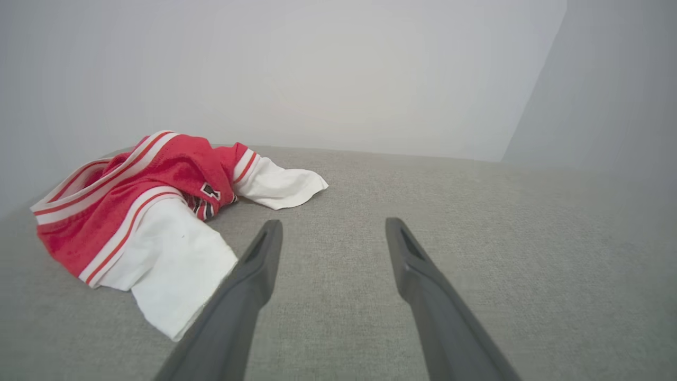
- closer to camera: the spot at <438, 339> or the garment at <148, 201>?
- Should be the spot at <438, 339>.
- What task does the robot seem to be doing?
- It seems to be getting ready to pick up or fold a piece of clothing.
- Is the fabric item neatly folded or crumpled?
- Crumpled
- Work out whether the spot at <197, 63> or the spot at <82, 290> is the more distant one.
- The spot at <197, 63> is further.
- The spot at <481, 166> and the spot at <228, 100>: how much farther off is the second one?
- My estimate is 16.2 centimeters.
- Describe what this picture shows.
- A red and white piece of fabric with striped trim lies on a grey surface in front of pale walls, with two dark gripper fingers in the foreground.
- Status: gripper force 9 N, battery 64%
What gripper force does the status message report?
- 9 N
